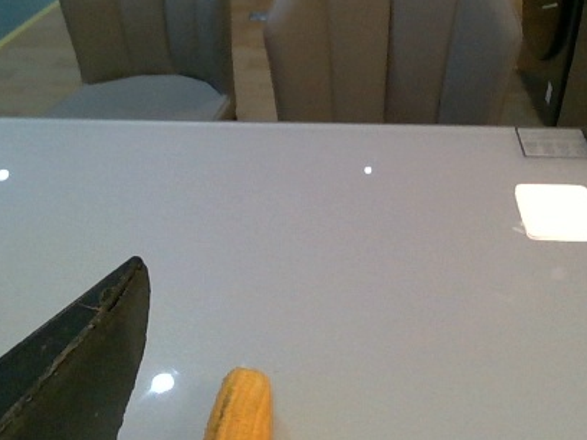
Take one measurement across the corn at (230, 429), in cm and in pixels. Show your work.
True size ≈ 4.4 cm
Edges: (206, 429), (271, 429)
Apparent size = 271 − 206 = 65 px
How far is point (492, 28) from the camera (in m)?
0.960
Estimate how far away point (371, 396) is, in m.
0.461
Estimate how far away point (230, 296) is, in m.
0.557
